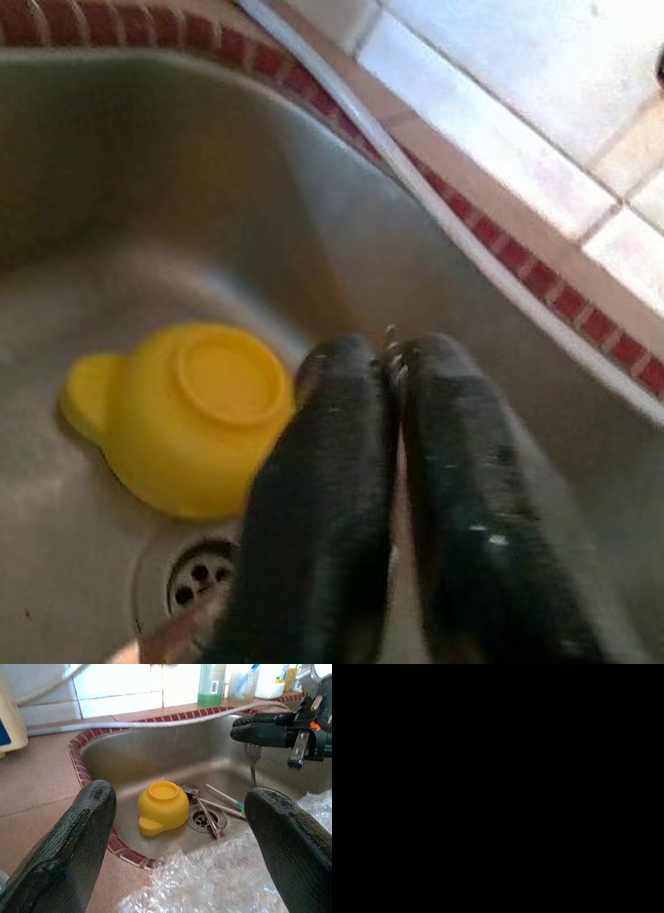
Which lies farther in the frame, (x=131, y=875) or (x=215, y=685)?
(x=215, y=685)

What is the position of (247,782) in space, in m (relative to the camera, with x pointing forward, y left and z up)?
(0.506, -0.193, 0.014)

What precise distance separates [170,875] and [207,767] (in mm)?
447

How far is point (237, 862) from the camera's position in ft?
0.389

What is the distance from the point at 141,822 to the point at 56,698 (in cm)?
28.9

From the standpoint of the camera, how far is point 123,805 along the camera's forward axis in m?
0.433

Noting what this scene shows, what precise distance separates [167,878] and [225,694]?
58.5 centimetres

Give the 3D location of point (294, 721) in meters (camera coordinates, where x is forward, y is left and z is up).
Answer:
(0.238, -0.144, 0.077)

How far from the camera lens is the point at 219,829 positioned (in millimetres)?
401

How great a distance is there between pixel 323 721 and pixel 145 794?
29.5cm

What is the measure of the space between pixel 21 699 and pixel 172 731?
284 millimetres

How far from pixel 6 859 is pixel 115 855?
8.4cm

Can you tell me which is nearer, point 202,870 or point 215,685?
point 202,870

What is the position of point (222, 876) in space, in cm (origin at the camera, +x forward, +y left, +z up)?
(11.3, -2.9, -4.8)

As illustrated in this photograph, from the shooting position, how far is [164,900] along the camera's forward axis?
106 mm

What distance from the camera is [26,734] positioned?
288mm

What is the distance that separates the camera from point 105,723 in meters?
0.393

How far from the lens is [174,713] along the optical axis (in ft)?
1.549

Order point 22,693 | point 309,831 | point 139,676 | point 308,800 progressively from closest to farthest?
point 309,831, point 308,800, point 22,693, point 139,676

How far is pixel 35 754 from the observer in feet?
0.992

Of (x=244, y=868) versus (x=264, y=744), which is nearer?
(x=244, y=868)

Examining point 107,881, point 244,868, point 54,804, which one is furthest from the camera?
point 54,804

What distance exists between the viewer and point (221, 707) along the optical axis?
518 mm
